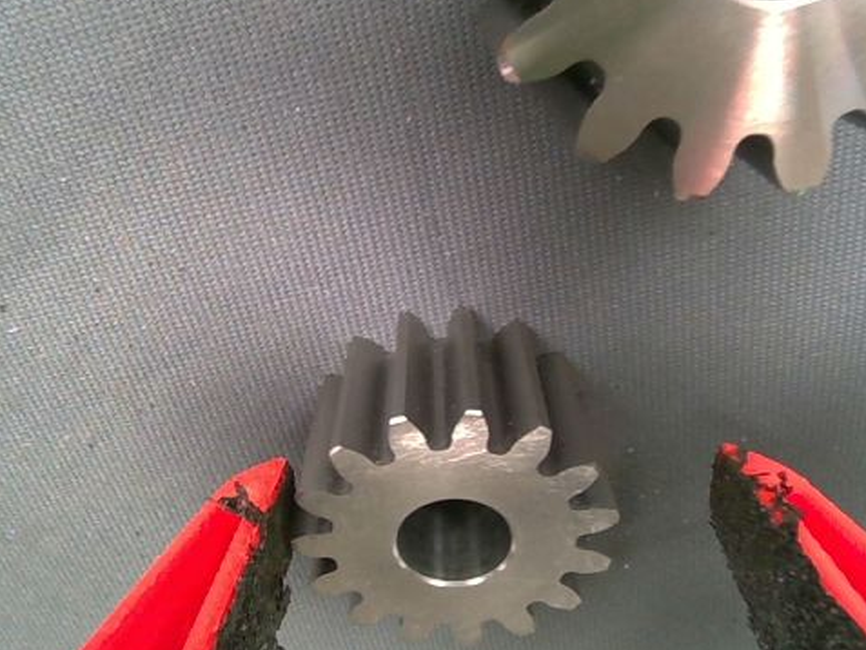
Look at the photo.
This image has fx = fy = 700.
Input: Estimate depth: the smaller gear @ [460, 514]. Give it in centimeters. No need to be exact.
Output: 9 centimeters.
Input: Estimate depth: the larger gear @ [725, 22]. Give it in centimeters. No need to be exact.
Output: 6 centimeters.
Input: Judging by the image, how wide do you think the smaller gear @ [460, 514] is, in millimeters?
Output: 39 millimeters.
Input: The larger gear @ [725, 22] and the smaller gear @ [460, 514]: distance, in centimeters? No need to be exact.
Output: 7 centimeters.
